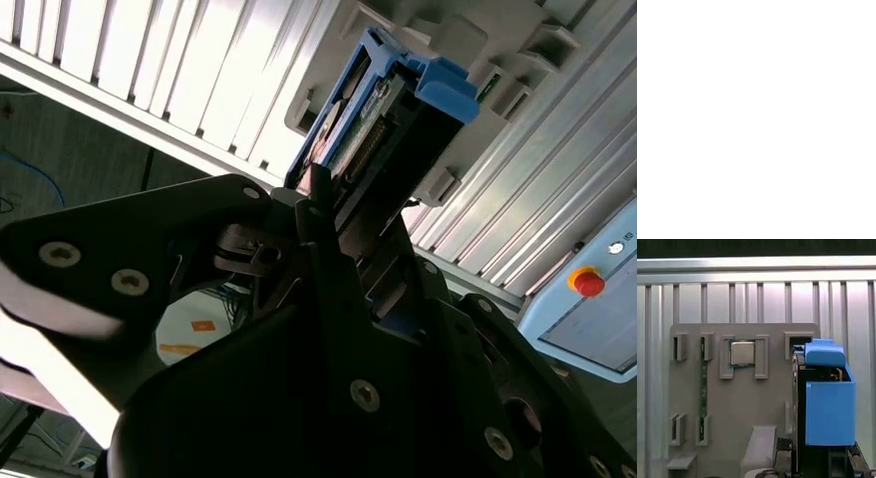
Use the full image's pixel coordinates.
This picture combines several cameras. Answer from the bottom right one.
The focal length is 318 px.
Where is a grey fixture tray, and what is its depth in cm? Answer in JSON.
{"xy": [744, 399], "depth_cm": 43.2}
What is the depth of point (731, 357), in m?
0.424
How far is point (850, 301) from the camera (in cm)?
45.3
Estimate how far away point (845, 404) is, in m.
0.122
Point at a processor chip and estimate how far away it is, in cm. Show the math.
Pixel: (744, 352)
Endpoints: (742, 340), (742, 366)
Size in pixels = 366 - 340 = 26 px
Physical size ≈ 3.4 cm
Distance from the camera = focal length · physical size / size in pixels = 318 · 3.4 / 26 = 41.6 cm
